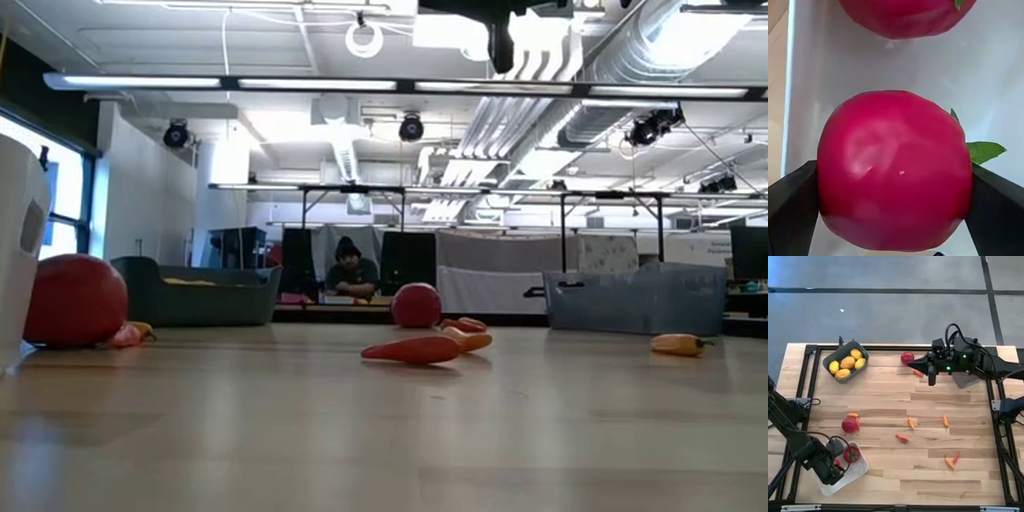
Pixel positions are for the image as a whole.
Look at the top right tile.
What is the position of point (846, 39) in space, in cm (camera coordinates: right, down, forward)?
(-3.0, -5.3, 15.1)

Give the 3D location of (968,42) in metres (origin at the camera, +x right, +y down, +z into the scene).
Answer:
(0.046, -0.055, 0.171)

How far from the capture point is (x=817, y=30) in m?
0.14

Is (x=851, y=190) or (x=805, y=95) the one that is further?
(x=805, y=95)

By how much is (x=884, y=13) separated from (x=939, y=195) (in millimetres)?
70

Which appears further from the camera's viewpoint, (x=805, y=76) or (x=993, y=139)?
(x=993, y=139)

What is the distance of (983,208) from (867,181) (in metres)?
0.04

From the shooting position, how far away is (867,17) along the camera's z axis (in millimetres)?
105

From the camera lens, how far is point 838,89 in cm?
16.2

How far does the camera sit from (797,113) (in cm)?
15.9

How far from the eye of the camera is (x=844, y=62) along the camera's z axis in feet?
0.51

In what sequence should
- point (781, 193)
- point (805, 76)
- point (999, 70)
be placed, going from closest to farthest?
point (781, 193), point (805, 76), point (999, 70)

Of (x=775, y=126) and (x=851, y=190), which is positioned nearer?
(x=851, y=190)

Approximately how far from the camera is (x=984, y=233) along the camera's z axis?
0.09 meters

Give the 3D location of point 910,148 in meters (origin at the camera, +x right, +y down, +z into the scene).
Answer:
(0.004, 0.007, 0.082)

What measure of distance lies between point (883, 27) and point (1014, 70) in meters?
0.12

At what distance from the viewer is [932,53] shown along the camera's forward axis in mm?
168

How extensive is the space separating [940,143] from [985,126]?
123 mm

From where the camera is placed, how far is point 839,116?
9.1cm

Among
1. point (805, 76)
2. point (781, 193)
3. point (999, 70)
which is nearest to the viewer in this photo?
point (781, 193)

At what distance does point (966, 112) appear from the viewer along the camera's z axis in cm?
19.0

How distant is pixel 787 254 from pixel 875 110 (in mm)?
50

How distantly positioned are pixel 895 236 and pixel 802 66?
0.11 metres
